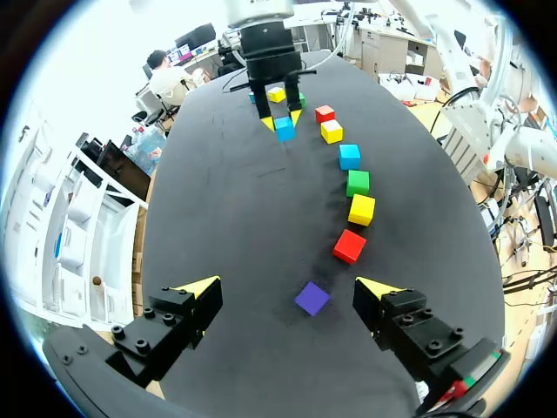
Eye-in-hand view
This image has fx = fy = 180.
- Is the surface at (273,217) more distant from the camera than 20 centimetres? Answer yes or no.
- Yes.
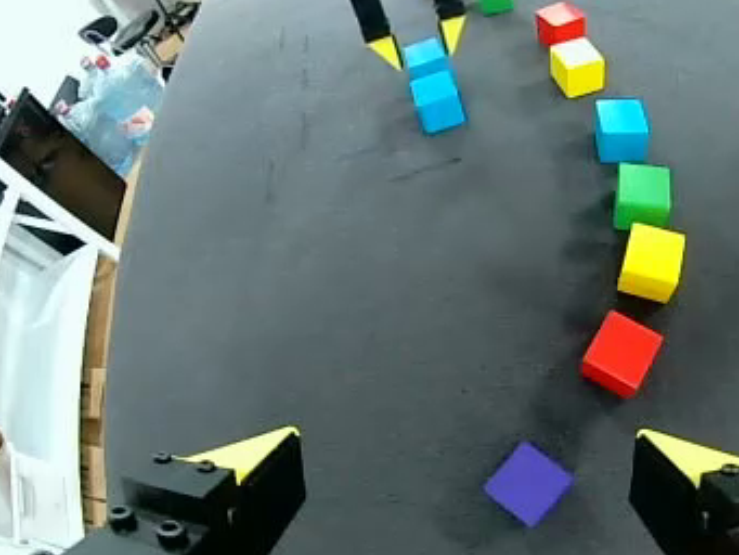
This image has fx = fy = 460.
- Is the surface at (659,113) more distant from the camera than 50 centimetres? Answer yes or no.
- No.
